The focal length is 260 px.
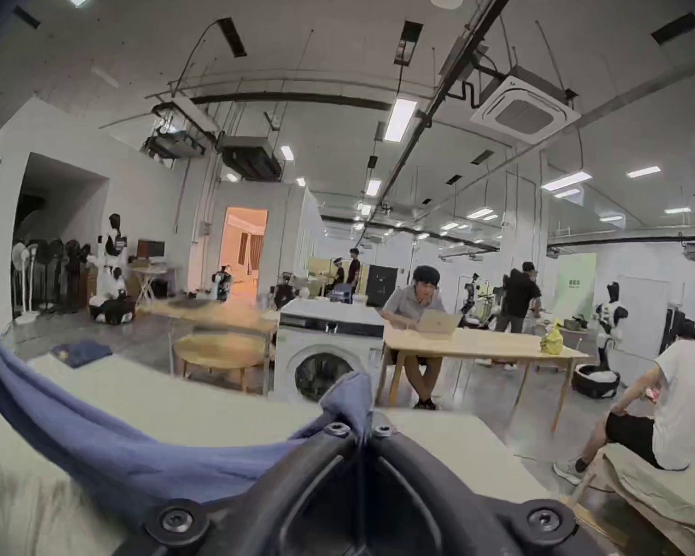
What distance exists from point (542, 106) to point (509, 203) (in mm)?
4317

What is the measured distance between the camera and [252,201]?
6.07m

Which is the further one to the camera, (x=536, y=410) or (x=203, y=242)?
(x=203, y=242)

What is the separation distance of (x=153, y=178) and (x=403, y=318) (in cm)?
584.1

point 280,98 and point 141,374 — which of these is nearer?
point 141,374

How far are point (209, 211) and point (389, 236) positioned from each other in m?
5.02

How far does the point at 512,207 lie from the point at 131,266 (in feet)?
27.44

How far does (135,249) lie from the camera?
424.4 centimetres

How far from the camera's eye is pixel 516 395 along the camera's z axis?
236.4 cm

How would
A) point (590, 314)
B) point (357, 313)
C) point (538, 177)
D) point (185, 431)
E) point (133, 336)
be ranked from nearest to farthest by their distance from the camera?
1. point (185, 431)
2. point (357, 313)
3. point (133, 336)
4. point (590, 314)
5. point (538, 177)

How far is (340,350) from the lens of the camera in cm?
137.7

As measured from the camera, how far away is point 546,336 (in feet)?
5.01

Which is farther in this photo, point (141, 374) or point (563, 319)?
point (563, 319)

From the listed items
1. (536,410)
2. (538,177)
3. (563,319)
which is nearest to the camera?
(536,410)

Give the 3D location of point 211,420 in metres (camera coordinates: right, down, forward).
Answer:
(-0.451, 0.454, 0.696)

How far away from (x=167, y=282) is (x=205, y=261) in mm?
1307

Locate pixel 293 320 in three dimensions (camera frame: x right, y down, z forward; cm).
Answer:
(-29.2, 22.6, 137.0)

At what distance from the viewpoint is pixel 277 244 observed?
617.1 cm

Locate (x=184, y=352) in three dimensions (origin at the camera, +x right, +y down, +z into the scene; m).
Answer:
(-1.108, 0.481, 1.510)

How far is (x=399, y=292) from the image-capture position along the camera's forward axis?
2208 mm

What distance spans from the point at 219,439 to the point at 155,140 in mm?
6060

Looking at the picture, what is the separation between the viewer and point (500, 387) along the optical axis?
102.75 inches

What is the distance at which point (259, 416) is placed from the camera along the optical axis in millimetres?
790
